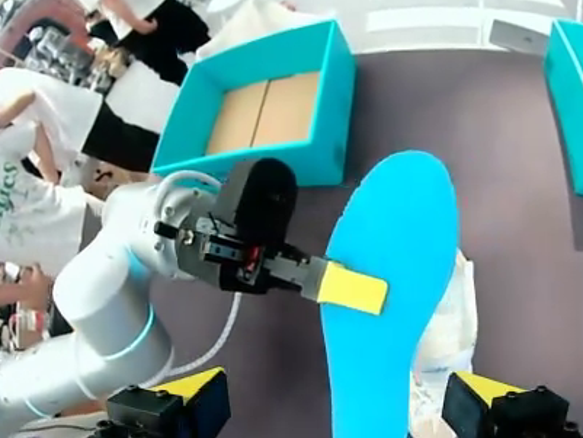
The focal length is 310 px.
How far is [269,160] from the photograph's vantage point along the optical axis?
24.6cm

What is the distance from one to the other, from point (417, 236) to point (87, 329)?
1.050 ft

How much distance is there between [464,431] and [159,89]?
137.06 inches

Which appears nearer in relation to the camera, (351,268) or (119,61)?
(351,268)

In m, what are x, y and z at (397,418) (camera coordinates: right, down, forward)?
(0.069, 0.135, 0.166)

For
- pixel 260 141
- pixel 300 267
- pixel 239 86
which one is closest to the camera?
pixel 300 267

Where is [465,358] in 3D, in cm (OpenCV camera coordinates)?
(17.0, 13.5, 24.3)

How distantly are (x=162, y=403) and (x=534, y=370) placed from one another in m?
0.475

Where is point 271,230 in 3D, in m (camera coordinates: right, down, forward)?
(-0.017, 0.010, 0.259)

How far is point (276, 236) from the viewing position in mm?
266

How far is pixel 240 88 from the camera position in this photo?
0.746 meters

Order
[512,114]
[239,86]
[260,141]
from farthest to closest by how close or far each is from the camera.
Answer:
[239,86] → [260,141] → [512,114]

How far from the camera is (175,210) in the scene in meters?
0.276

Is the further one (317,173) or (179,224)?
(317,173)

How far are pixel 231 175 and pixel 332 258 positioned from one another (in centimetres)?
10.4

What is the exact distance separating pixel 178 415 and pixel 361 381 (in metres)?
0.150

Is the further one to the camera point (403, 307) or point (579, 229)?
point (579, 229)

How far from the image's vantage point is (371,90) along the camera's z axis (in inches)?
22.43

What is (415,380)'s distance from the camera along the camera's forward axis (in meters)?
0.302

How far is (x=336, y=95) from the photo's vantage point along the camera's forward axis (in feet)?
1.631

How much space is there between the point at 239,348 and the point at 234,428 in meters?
0.168

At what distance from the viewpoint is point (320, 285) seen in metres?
0.183

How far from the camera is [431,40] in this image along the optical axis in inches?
57.90
